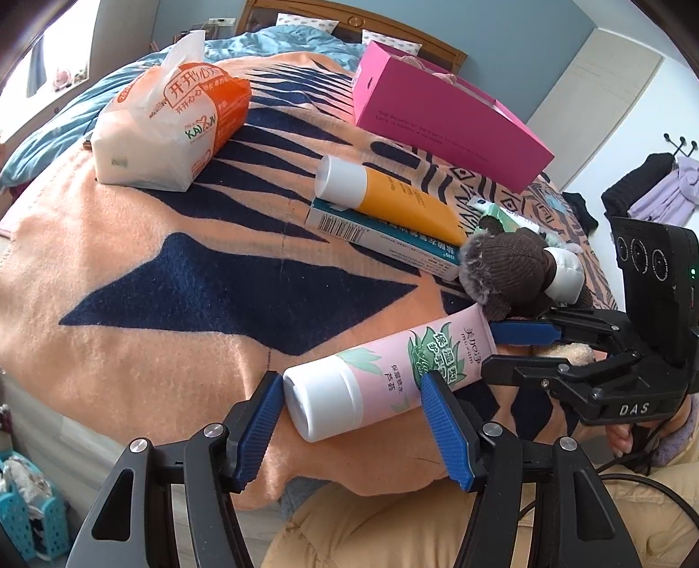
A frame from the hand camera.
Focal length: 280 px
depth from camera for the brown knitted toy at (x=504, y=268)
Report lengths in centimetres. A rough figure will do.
approx. 17 cm
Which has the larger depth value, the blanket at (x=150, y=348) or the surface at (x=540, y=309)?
the surface at (x=540, y=309)
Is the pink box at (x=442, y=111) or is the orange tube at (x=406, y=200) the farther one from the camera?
the pink box
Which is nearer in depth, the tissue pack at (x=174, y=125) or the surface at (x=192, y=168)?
the tissue pack at (x=174, y=125)
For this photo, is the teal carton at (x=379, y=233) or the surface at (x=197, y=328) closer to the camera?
the surface at (x=197, y=328)
